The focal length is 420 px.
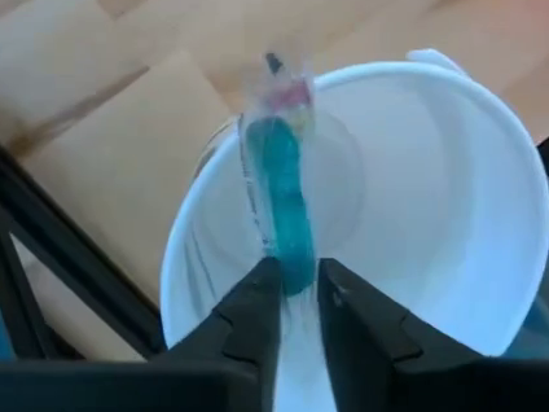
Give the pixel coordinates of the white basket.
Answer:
(469,191)

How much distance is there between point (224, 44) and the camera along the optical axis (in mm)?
226

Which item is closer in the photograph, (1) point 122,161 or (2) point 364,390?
(2) point 364,390

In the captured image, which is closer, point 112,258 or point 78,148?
point 78,148

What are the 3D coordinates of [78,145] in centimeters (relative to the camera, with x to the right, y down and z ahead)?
(-10.6, -3.2, 22.3)

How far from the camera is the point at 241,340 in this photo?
0.211 ft

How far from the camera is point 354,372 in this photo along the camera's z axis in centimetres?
7.7

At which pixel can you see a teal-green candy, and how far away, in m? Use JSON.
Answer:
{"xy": [281, 196], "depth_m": 0.110}

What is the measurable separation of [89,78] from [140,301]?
4.97 inches

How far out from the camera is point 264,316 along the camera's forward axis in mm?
73

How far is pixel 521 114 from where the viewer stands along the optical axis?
0.287 meters

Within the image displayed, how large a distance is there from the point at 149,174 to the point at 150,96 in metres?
0.043

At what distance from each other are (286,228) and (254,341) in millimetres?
48

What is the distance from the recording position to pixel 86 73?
0.213 meters

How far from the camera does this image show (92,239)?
24.1cm

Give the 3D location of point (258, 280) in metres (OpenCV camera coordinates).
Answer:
(-0.003, 0.016, 0.088)

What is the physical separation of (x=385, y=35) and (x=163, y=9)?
0.126 meters

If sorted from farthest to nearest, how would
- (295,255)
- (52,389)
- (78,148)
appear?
(78,148), (295,255), (52,389)

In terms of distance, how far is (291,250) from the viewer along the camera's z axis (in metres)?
0.109
